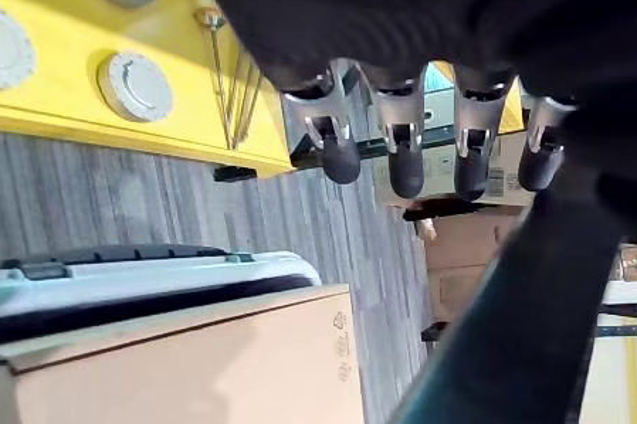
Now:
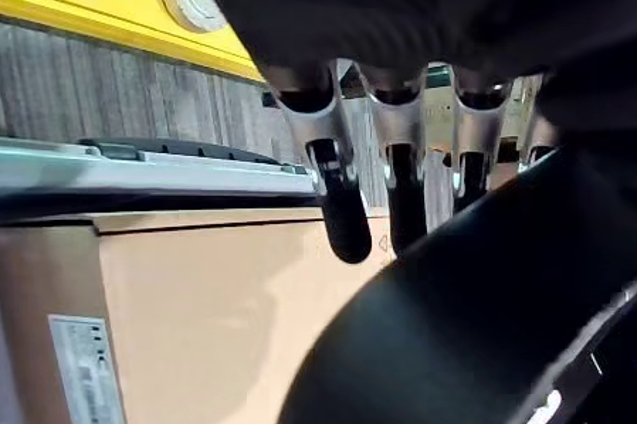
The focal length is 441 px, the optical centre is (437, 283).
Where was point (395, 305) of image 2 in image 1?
moved
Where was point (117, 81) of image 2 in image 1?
[57, 171]
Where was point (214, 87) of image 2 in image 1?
[163, 169]
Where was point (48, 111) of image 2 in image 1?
out of view
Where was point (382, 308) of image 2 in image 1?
moved
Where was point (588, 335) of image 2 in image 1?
moved
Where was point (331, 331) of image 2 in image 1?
moved
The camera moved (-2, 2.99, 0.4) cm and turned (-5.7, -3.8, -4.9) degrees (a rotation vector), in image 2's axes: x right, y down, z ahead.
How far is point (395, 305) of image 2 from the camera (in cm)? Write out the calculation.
Same point in image 1: it moved, so can't triangulate
Depth ≈ 11.1 cm
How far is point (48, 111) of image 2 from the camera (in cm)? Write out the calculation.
Same point in image 1: out of view, so can't triangulate
Depth ≈ 68.4 cm
